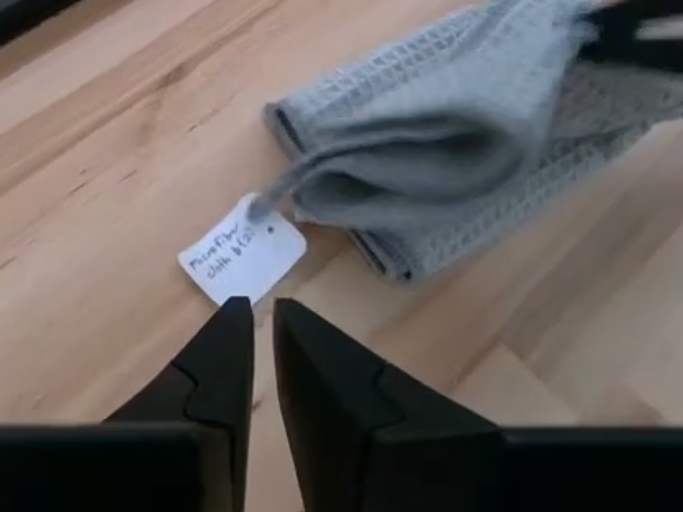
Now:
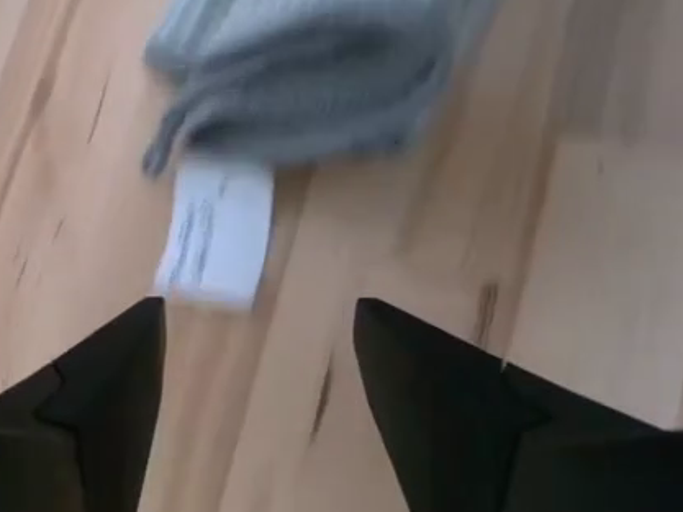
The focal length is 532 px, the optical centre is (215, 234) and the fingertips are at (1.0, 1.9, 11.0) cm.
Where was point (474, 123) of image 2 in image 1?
[455, 299]
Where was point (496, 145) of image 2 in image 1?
[459, 323]
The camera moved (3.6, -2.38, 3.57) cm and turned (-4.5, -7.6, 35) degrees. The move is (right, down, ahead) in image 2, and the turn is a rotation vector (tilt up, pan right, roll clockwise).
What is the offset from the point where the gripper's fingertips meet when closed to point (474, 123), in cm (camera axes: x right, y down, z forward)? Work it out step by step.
In image 1: (455, 299)
Lens distortion: small
With the camera's turn undone = (455, 299) rotated by (4.5, 7.6, -35) degrees = (523, 80)
Parallax in x = 523 - 474 = 49 px
Pixels from centre = 523 - 215 = 308 px
Depth = (focal length * move right - pixels from centre * move ahead) / parallax = (532 * 3.6 - 308 * 3.57) / 49 = (1915.2 - 1099.56) / 49 = 815.64 / 49 = 16.6 cm
Right of the camera = (x - centre x) * depth / focal length = (474 - 215) * 16.6 / 532 = 8.1 cm
Down from the camera = (y - centre y) * depth / focal length = (123 - 234) * 16.6 / 532 = -3.5 cm
Offset = (right, down, depth) - fingertips = (8.1, -3.5, 16.6) - (1.0, 1.9, 11.0) = (7.1, -5.4, 5.6) cm
Between the fingers? no
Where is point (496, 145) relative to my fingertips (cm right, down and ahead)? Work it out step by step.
In image 1: (459, 323)
Lens distortion: small
With the camera's turn undone = (459, 323) rotated by (4.5, 7.6, -35) degrees = (542, 99)
Parallax in x = 542 - 496 = 46 px
Pixels from centre = 542 - 215 = 327 px
Depth = (focal length * move right - pixels from centre * move ahead) / parallax = (532 * 3.6 - 327 * 3.57) / 46 = (1915.2 - 1167.39) / 46 = 747.81 / 46 = 16.3 cm
Right of the camera = (x - centre x) * depth / focal length = (496 - 215) * 16.3 / 532 = 8.6 cm
Down from the camera = (y - centre y) * depth / focal length = (145 - 234) * 16.3 / 532 = -2.7 cm
Offset = (right, down, depth) - fingertips = (8.6, -2.7, 16.3) - (1.0, 1.9, 11.0) = (7.6, -4.6, 5.3) cm
Between the fingers? no
